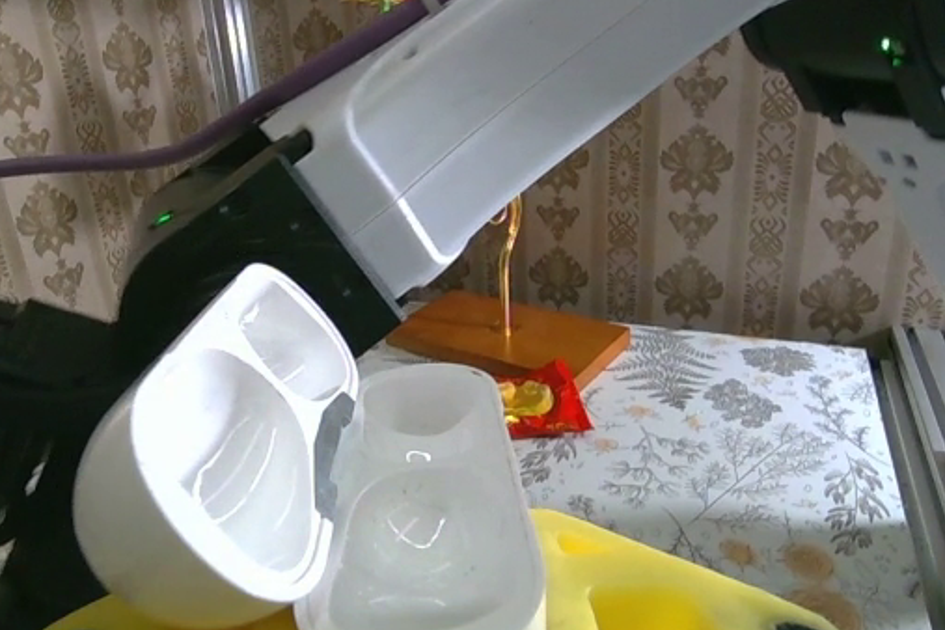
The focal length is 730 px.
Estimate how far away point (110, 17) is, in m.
0.739
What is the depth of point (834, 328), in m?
0.715
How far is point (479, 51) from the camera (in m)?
0.193
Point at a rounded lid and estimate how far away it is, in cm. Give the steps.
Position in the image: (215, 478)
Edges: (140, 380), (326, 552)
Apparent size = sqrt((326 - 140)^2 + (552 - 380)^2) = 253 px
Actual size: about 2.2 cm
Depth = focal length * actual size / apparent size = 730 * 2.2 / 253 = 6.3 cm
